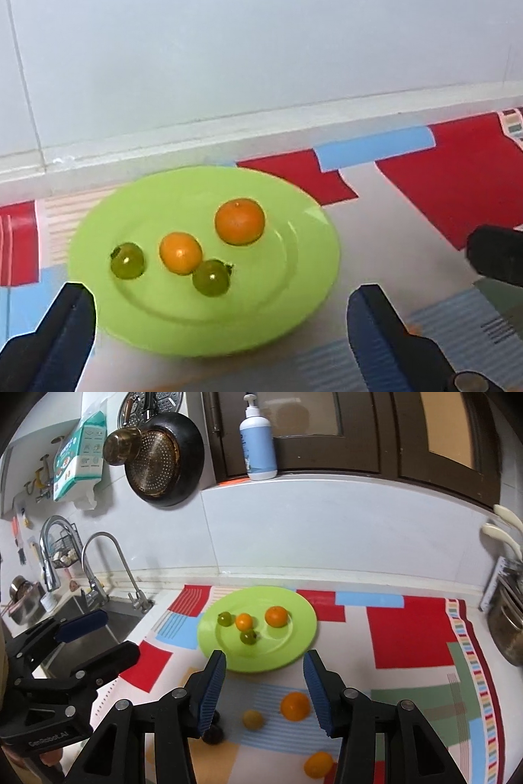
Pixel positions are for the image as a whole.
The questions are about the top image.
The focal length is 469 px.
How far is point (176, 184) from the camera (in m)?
0.45
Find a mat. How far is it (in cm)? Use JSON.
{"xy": [456, 173], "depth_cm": 47.7}
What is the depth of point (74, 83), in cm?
40.9
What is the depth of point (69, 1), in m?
0.37
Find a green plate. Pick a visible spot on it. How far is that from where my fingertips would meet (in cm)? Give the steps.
Where the fingertips would meet: pixel (220, 293), depth ~ 13.1 cm
Green plate: pixel (204, 333), depth ~ 31.0 cm
Forward = object depth - fingertip depth = 31.0 - 13.1 = 17.9 cm
Right of the fingertips ~ -1.1 cm
Down from the fingertips ~ 7.7 cm
Distance = sqrt(forward**2 + right**2 + down**2) = sqrt(17.9**2 + (-1.1)**2 + 7.7**2) = 19.5 cm
